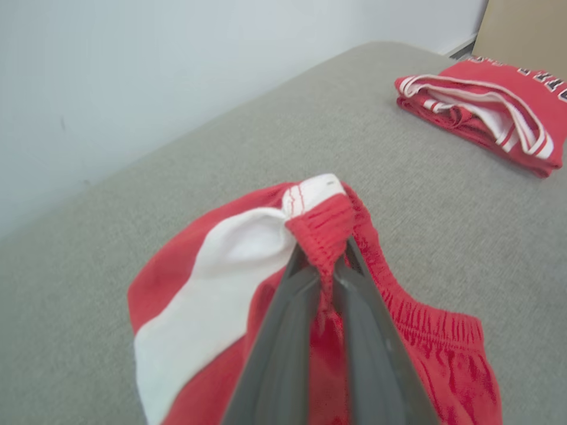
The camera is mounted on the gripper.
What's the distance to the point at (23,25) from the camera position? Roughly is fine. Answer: 0.34 m
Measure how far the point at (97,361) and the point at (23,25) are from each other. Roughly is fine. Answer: 0.39 m
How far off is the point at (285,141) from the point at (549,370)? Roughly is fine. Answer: 0.29 m
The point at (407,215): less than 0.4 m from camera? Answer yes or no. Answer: yes
